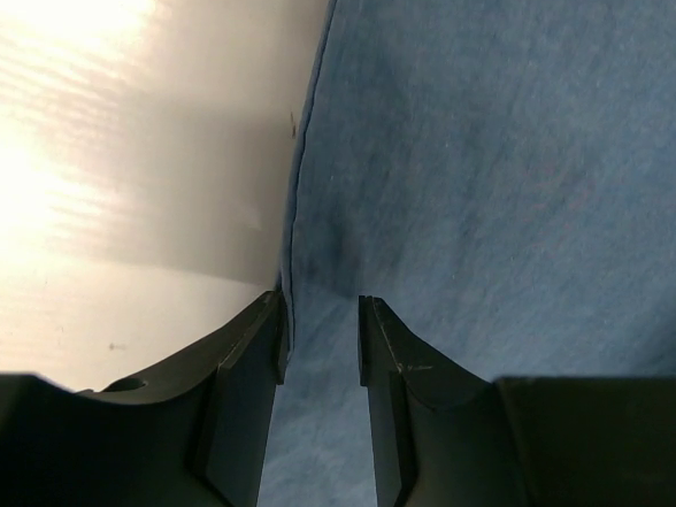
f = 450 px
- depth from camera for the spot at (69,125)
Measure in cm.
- I'd say 11.4 centimetres.
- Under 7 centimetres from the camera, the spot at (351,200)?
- No
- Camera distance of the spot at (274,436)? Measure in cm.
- I'd estimate 19.5 centimetres.
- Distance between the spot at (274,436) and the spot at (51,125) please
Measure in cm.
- About 14.5 centimetres apart.
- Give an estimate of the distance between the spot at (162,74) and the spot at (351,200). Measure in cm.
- ~6.3 centimetres
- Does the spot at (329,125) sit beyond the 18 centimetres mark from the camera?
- No
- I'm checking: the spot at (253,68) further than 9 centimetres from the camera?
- Yes
